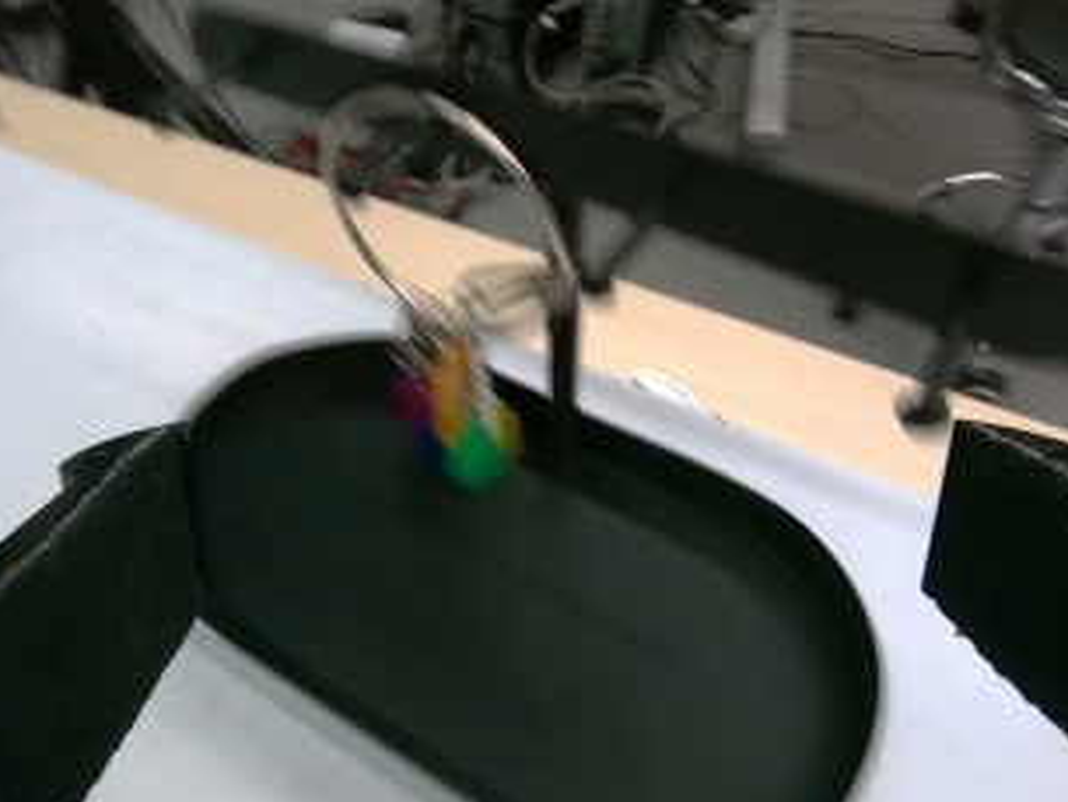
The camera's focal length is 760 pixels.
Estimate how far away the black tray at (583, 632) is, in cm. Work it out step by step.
Real size ≈ 15.3 cm
Edge pixels: (444, 777), (603, 426)
Size in the image = sqrt((603 - 444)^2 + (777 - 426)^2) = 385 px
Distance = focal length * real size / size in the image = 760 * 15.3 / 385 = 30.2 cm
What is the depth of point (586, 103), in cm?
162.2
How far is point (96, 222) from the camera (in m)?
0.467
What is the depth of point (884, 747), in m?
0.277
